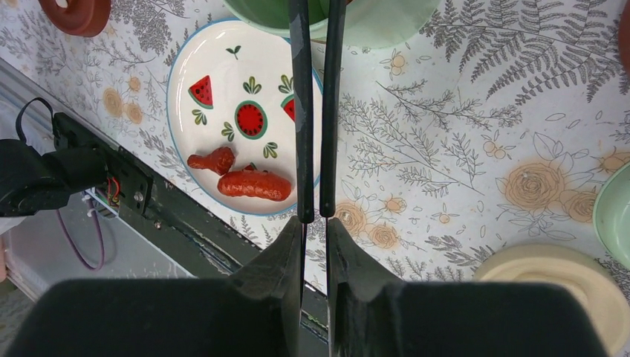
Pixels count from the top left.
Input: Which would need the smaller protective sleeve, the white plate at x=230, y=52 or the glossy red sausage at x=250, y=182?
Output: the glossy red sausage
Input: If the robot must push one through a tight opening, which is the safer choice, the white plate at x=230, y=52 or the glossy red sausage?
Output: the glossy red sausage
